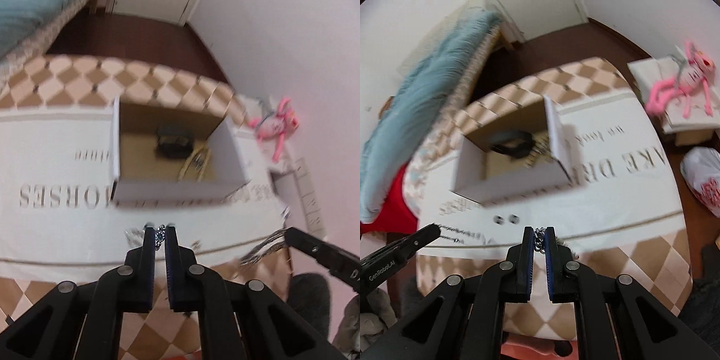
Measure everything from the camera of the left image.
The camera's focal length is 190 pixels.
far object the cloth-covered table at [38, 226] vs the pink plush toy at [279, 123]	The pink plush toy
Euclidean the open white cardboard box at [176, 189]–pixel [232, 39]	146 centimetres
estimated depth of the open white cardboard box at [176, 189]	23 centimetres
